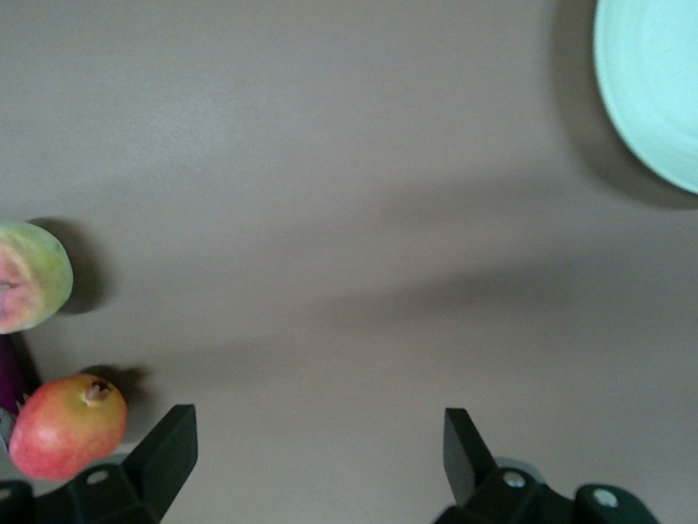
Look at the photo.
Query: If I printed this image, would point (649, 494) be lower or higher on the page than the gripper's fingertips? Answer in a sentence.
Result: Point (649, 494) is lower in the image.
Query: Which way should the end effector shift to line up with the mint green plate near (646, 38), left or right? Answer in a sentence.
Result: The lateral correction needed for the mint green plate near (646, 38) is to the right.
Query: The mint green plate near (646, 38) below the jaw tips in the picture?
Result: No.
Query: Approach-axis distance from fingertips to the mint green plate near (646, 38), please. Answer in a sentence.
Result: For the fingertips to be even with the mint green plate near (646, 38), the arm must advance 12.8cm.
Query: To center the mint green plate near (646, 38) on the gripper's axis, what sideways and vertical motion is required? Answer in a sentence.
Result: The in-plane displacement from the gripper axis to the mint green plate near (646, 38) amounts to 20.3cm right and 19.2cm up.
